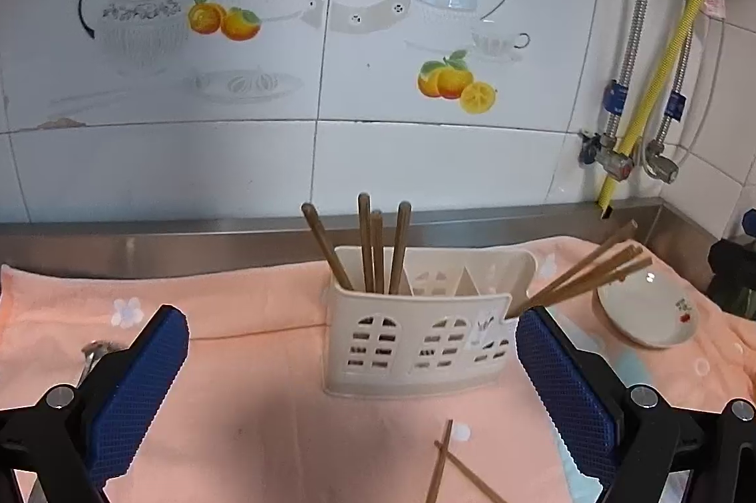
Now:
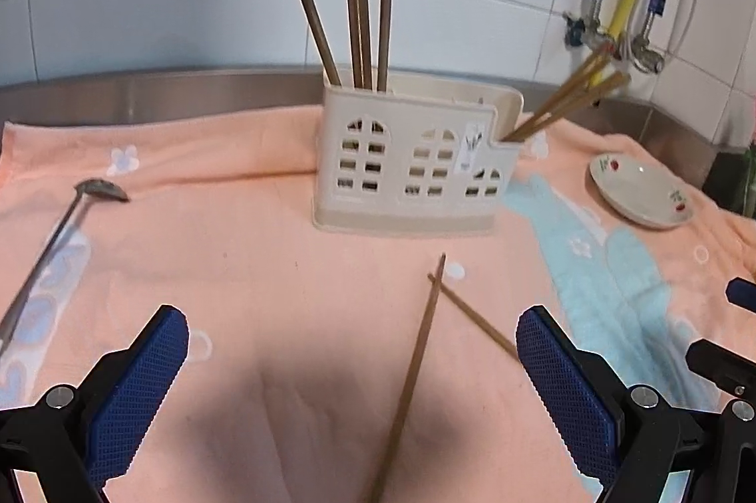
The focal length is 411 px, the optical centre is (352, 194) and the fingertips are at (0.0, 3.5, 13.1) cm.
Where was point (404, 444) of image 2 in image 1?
out of view
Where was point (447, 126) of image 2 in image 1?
[459, 316]
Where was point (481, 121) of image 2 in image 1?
[494, 307]
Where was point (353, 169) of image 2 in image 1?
[364, 353]
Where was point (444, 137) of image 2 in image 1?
[455, 325]
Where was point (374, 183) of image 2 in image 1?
[384, 362]
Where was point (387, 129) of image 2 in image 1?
[398, 323]
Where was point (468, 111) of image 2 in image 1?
[480, 301]
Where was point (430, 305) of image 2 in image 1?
[437, 474]
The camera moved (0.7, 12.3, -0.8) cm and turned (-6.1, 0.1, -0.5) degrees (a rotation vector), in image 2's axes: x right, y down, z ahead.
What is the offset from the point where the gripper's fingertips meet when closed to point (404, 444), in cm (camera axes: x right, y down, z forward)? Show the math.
Match in image 1: out of view, so can't triangulate
Estimated depth ≈ 22.3 cm
Right of the camera ≈ 3.3 cm
Down from the camera ≈ 15.8 cm
From the fingertips = (right, down, depth) - fingertips = (3.3, 15.8, 22.3) - (0.0, 3.5, 13.1) = (3.3, 12.3, 9.2) cm
Between the fingers? no
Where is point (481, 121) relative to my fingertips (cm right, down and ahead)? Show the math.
Match in image 1: (494, 307)
Lens distortion: too large to triangulate
Estimated depth ≈ 33.7 cm
Right of the camera ≈ 11.1 cm
Down from the camera ≈ -6.3 cm
From the fingertips = (right, down, depth) - fingertips = (11.1, -6.3, 33.7) - (0.0, 3.5, 13.1) = (11.1, -9.8, 20.6) cm
Between the fingers? no
